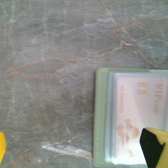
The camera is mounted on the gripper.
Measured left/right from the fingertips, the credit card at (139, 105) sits 68 mm to the right.
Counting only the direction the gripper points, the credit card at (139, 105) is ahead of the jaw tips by 49 mm.
